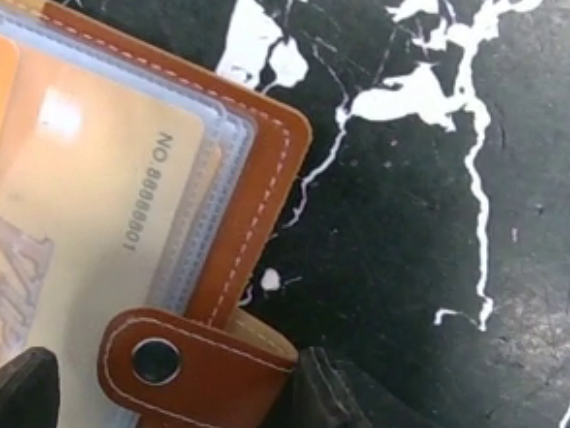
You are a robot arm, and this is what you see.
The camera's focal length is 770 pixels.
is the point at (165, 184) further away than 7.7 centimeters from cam yes
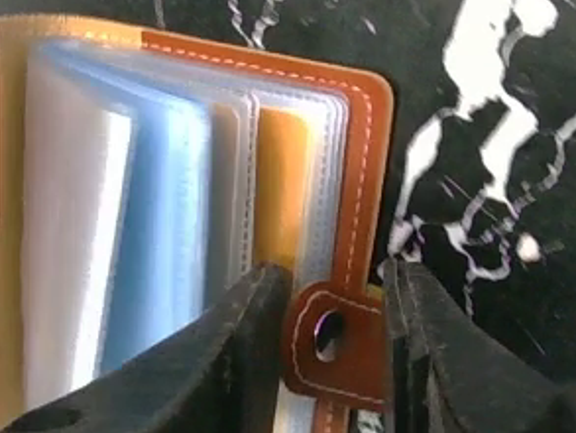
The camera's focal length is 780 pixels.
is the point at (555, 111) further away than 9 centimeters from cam yes
